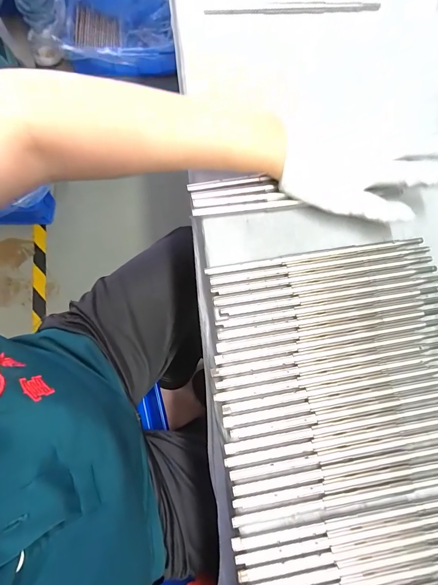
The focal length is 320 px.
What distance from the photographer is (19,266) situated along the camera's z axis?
1.083 metres

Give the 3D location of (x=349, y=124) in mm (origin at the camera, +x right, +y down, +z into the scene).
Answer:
(205, -264, 509)

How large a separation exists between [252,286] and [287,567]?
0.218 meters

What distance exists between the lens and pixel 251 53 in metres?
0.436

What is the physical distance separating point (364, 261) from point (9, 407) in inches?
11.78

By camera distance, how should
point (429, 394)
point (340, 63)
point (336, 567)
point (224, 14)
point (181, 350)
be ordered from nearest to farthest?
point (336, 567) → point (429, 394) → point (224, 14) → point (340, 63) → point (181, 350)

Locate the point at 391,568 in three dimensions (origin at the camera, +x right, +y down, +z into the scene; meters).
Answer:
(0.128, 0.205, 0.241)

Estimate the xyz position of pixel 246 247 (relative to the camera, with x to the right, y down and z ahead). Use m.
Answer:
(0.027, -0.043, 0.311)

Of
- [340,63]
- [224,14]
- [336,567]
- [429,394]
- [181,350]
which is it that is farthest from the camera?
[181,350]

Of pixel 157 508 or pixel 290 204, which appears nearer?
pixel 290 204

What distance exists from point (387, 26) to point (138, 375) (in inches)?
22.20

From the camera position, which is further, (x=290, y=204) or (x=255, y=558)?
(x=290, y=204)

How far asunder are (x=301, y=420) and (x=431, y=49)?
19.64 inches

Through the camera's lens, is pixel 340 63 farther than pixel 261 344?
Yes

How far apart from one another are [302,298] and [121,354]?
0.965 feet

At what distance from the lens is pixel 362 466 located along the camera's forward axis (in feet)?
0.854

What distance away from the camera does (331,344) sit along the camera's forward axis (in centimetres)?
28.5

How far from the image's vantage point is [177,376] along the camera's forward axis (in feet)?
2.140

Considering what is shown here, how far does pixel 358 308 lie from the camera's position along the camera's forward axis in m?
0.294

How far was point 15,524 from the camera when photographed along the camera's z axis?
0.160 meters

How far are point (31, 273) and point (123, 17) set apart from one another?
106.7 cm

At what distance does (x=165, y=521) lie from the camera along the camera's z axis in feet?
1.319

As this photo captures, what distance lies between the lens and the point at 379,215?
0.953ft
